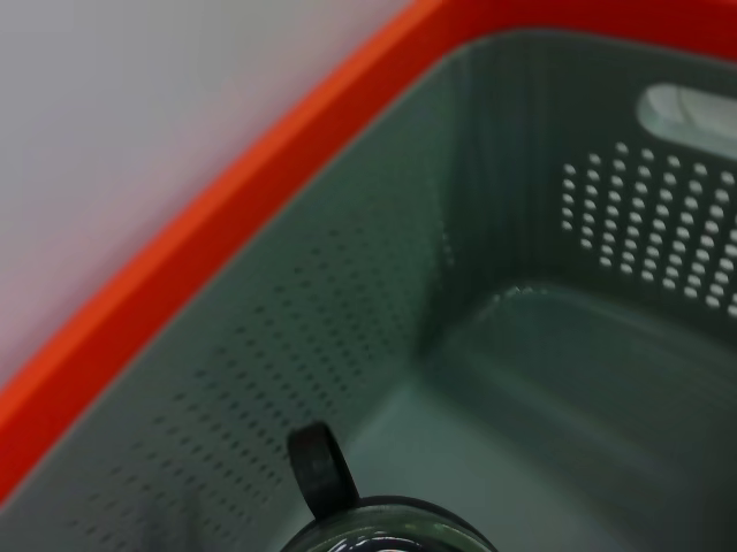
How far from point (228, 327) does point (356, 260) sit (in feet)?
0.210

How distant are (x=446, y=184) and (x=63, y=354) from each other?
17.2 centimetres

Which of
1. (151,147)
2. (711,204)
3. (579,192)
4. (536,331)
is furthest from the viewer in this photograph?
(536,331)

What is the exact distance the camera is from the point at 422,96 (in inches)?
10.20

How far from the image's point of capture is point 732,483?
31.0 centimetres

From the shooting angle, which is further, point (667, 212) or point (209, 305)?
point (667, 212)

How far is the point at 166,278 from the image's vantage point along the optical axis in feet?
0.699

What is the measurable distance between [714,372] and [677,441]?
4.0cm

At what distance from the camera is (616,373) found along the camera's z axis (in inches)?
13.67

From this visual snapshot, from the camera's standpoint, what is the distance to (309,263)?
0.261m

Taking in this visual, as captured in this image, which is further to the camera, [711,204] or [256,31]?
[711,204]

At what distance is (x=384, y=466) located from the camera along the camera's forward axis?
0.349 metres

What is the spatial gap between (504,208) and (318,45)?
0.438 feet

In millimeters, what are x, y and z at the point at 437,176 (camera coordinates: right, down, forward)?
(32, -44, 296)

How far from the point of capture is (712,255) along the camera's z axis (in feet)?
0.984

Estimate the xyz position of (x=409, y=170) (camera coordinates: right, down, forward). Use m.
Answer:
(0.019, -0.044, 0.279)

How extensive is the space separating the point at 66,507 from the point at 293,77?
157 millimetres

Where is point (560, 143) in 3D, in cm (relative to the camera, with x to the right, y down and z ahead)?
(8.3, -5.7, 29.4)

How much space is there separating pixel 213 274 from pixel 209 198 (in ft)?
0.083

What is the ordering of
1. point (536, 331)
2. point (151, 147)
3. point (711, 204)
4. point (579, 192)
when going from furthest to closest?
point (536, 331) → point (579, 192) → point (711, 204) → point (151, 147)

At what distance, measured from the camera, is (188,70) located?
20.4cm

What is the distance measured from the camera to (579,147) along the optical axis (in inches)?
11.51
